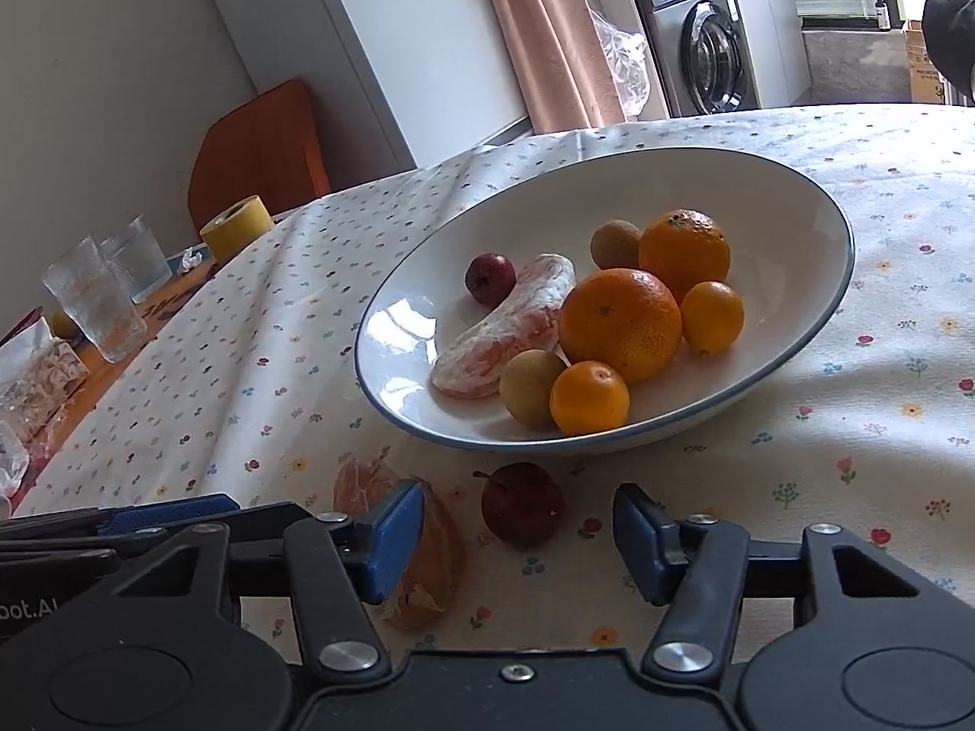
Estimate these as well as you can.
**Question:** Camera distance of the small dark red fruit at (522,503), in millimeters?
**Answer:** Roughly 172 millimeters

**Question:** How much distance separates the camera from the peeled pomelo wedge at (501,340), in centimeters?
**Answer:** Roughly 22.2 centimeters

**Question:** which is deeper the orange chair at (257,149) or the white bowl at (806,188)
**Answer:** The orange chair

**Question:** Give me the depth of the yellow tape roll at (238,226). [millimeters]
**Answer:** Roughly 555 millimeters

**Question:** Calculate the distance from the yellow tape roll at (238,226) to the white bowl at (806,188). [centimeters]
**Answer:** Roughly 55.1 centimeters

